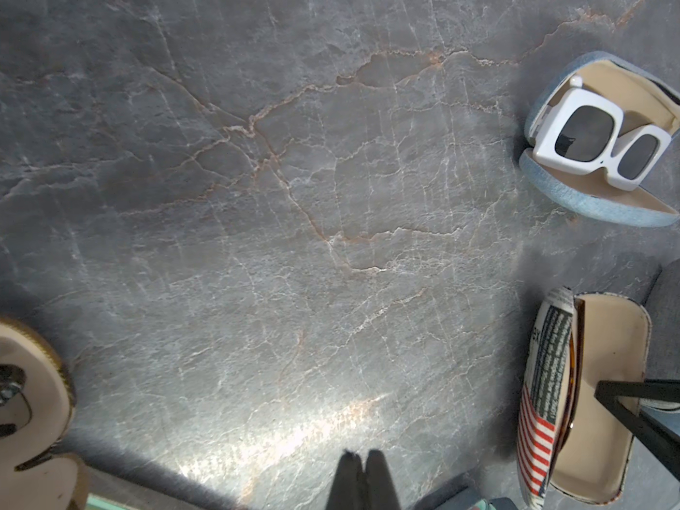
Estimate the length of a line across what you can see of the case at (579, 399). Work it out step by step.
True size ≈ 15.5 cm
Edge pixels: (564, 493), (598, 293)
Size in pixels = √((598 − 564)² + (493 − 293)²) = 203 px
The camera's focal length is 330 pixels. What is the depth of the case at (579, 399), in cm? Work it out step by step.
Depth = focal length × true size / size in pixels = 330 × 15.5 / 203 = 25.2 cm
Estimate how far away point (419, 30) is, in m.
0.193
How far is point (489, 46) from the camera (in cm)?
21.7
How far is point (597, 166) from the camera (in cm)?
24.3
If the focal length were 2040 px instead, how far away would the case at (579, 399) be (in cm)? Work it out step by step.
Depth = focal length × true size / size in pixels = 2040 × 15.5 / 203 = 155.8 cm
